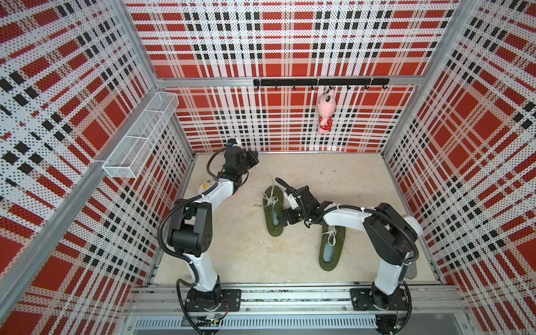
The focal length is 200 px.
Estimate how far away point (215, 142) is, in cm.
123.2
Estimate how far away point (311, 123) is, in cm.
114.1
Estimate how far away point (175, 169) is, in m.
1.11
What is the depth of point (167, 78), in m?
0.90
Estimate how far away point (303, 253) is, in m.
0.86
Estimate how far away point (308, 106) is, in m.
1.05
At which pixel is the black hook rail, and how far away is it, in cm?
(366, 83), 90.8 cm
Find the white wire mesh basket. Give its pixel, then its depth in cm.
(125, 161), 69.3 cm
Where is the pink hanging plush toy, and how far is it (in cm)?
(326, 100), 91.9 cm
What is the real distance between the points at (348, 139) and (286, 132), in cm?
38.0
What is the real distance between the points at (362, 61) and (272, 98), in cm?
42.9
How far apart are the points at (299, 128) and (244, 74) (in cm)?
41.6
